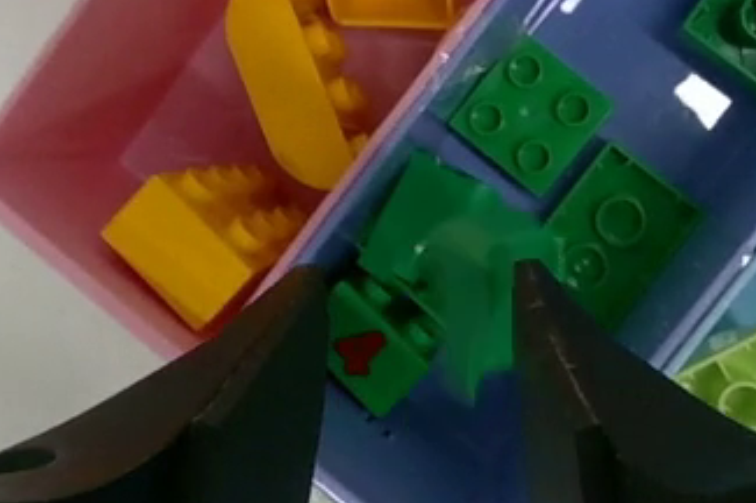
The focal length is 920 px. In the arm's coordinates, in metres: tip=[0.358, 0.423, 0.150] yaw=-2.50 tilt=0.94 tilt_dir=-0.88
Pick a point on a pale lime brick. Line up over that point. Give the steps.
Pale lime brick: pixel (750, 385)
Where the gripper would land: (454, 260)
Gap right in the picture ≈ 0.073 m
Gap up in the picture ≈ -0.032 m
Picture right, in the arm's axes = (cos(yaw), sin(yaw)) = (cos(-2.50), sin(-2.50)) = (-0.801, -0.598)
Picture up, in the arm's axes = (-sin(yaw), cos(yaw)) = (0.598, -0.801)
Move = gap right × picture right + gap up × picture up = 0.073 × (-0.801, -0.598) + (-0.032) × (0.598, -0.801) = (-0.078, -0.018) m
Goal = tip + move = (0.358, 0.423) + (-0.078, -0.018) = (0.280, 0.405) m
Distance to move = √((-0.078)² + (-0.018)²) = 0.080 m
Already lined up (within 0.02 m)? 0.080 ≥ 0.02, so no
